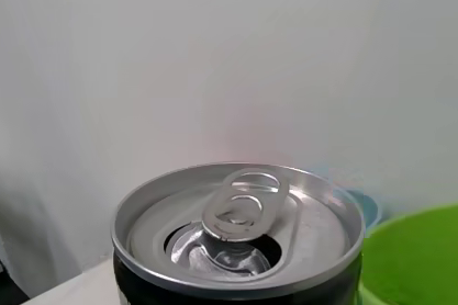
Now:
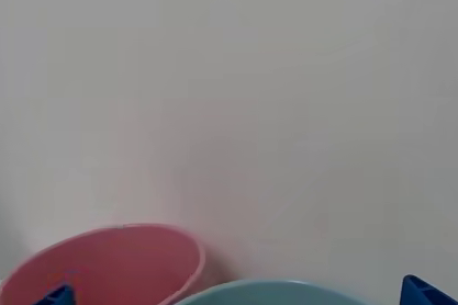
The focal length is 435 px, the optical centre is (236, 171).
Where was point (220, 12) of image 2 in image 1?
[248, 24]
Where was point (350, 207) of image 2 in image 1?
[341, 131]
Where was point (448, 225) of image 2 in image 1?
[394, 127]
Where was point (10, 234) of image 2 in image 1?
[111, 220]
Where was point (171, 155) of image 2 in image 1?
[228, 124]
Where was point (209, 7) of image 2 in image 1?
[241, 22]
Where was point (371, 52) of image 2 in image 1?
[335, 33]
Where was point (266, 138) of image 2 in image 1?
[286, 98]
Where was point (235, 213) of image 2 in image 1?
[274, 154]
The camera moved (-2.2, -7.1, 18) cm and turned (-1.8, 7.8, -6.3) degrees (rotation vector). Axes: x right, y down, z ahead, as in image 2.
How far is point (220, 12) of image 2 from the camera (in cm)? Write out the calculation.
Match in image 1: (248, 24)
Lens distortion: small
Corrected for the turn = (248, 24) rotated by (1.8, -7.8, 6.3) degrees = (206, 7)
Shift in x = 206 − 220 = -14 px
Pixels from centre = 206 − 236 = -30 px
Depth = (focal length × move right − pixels from centre × move ahead) ÷ shift = (435 × (-2.2) − (-30) × 18) ÷ (-14) = (-957 − (-540)) ÷ (-14) = -417 ÷ (-14) = 29.8 cm
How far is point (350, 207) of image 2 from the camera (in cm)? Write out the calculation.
Match in image 1: (341, 131)
Lens distortion: small
Corrected for the turn = (341, 131) rotated by (1.8, -7.8, 6.3) degrees = (285, 127)
Shift in y = 127 − 207 = -80 px
Pixels from centre = 127 − 171 = -44 px
Depth = (focal length × move down − pixels from centre × move ahead) ÷ shift = (435 × (-7.1) − (-44) × 18) ÷ (-80) = (-3088.5 − (-792)) ÷ (-80) = -2296.5 ÷ (-80) = 28.7 cm
